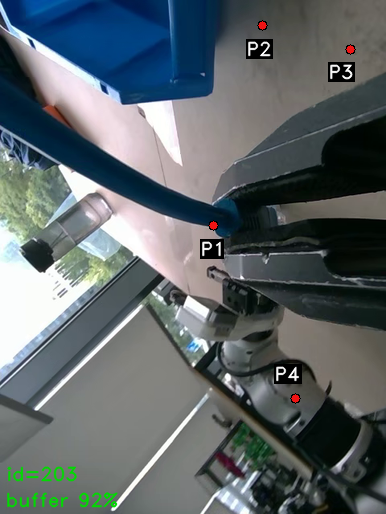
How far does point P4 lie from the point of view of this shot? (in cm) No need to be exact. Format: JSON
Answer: {"estimate_cm": 33}
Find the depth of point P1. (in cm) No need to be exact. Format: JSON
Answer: {"estimate_cm": 8}
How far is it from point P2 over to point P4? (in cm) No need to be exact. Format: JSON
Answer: {"estimate_cm": 33}
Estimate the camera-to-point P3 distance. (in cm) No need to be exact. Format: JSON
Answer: {"estimate_cm": 16}
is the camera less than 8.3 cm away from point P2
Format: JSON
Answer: {"estimate": false}
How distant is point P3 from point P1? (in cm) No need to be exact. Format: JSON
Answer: {"estimate_cm": 15}
